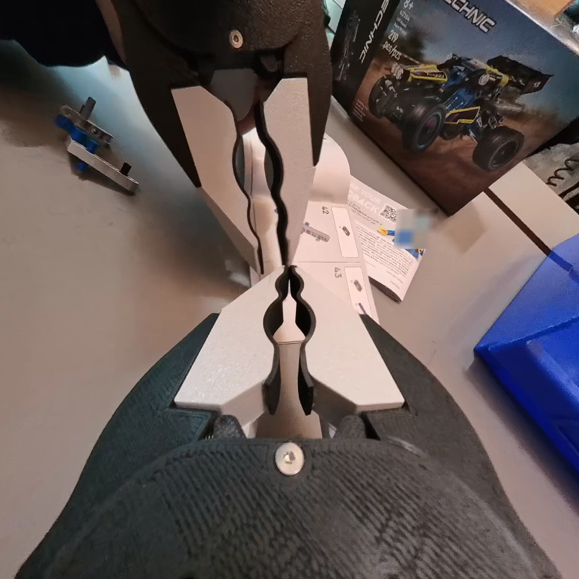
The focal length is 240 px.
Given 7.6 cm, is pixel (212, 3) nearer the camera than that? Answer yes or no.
no
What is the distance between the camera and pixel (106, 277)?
16 cm
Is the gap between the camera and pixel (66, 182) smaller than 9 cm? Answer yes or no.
no
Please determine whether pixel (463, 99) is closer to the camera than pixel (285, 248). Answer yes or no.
no
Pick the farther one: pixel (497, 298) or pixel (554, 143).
pixel (554, 143)
